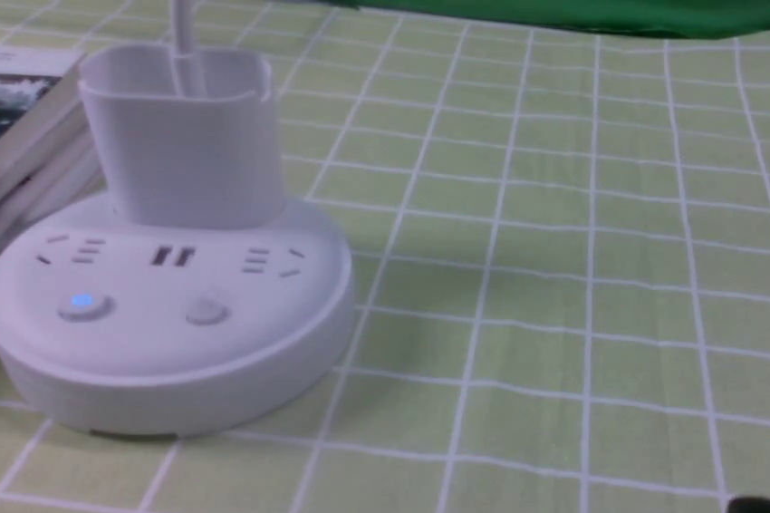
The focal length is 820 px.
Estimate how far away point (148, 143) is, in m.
0.309
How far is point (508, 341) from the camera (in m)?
0.343
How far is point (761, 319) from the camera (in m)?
0.364
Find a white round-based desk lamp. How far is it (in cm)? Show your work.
Position in the image: (169, 300)
Edges: (77, 83), (229, 427)
Size in pixels = √((229 − 77)² + (427 − 83)²) = 376 px
Physical size ≈ 13.8 cm
Depth = focal length × physical size ÷ size in pixels = 820 × 13.8 ÷ 376 = 30.1 cm
